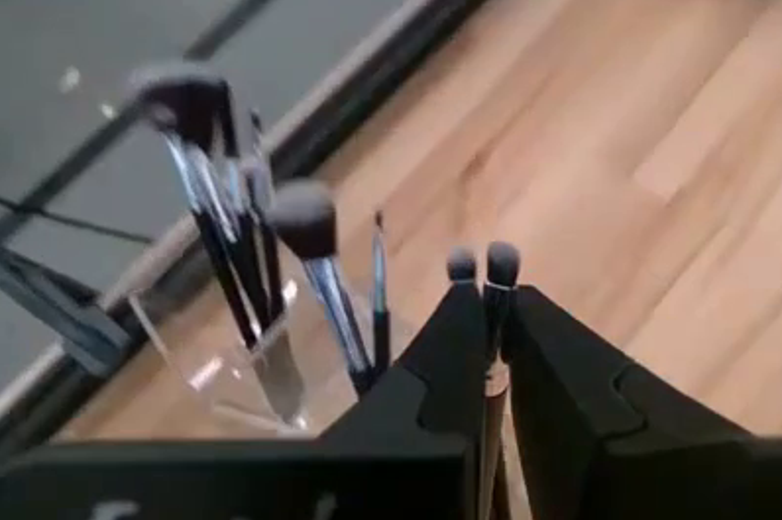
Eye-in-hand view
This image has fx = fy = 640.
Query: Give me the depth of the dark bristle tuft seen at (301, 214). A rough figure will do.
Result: It's 8 in away.
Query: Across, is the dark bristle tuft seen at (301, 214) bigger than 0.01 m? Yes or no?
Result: Yes.
